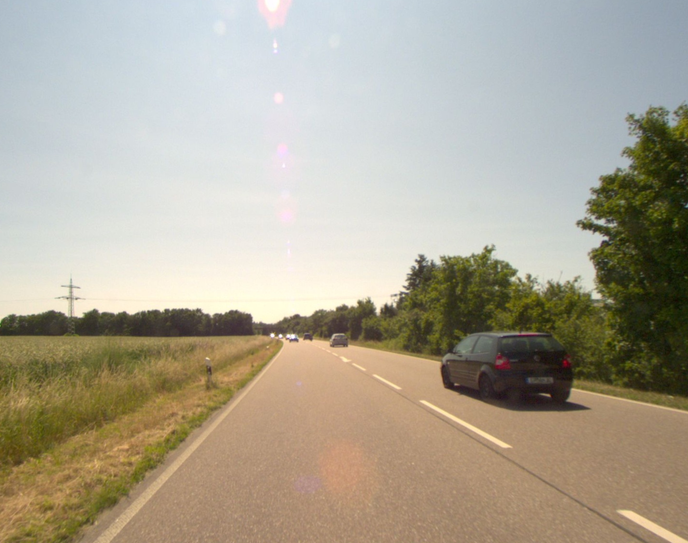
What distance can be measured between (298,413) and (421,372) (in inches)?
352

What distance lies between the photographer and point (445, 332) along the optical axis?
91.6 ft

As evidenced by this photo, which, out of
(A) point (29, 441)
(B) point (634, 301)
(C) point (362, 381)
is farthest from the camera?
(C) point (362, 381)

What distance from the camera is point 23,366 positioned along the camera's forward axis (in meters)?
9.08

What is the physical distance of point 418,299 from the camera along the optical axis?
119ft

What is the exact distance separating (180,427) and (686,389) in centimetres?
1094

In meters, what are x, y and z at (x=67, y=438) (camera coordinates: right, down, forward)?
(-4.78, 2.85, 6.71)

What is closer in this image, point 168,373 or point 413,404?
point 413,404

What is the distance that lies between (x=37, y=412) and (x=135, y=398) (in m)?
3.63

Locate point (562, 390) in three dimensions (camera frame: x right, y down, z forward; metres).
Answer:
(3.13, 1.77, 6.58)

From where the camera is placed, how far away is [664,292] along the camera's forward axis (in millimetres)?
11306

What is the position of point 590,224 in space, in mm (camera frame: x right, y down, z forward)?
(6962, -1228, 13888)

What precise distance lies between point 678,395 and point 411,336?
79.7ft

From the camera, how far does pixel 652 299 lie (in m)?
11.7

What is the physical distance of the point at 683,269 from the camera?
414 inches

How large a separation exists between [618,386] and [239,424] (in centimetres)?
606

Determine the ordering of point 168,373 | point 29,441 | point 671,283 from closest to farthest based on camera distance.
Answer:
point 29,441 → point 671,283 → point 168,373

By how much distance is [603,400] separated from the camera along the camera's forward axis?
21.0 feet

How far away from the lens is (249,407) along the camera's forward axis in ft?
31.7

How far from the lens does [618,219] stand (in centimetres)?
1236

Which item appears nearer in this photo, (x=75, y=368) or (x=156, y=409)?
(x=156, y=409)

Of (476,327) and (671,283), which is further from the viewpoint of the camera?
(476,327)

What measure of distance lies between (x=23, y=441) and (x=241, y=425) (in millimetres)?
3437
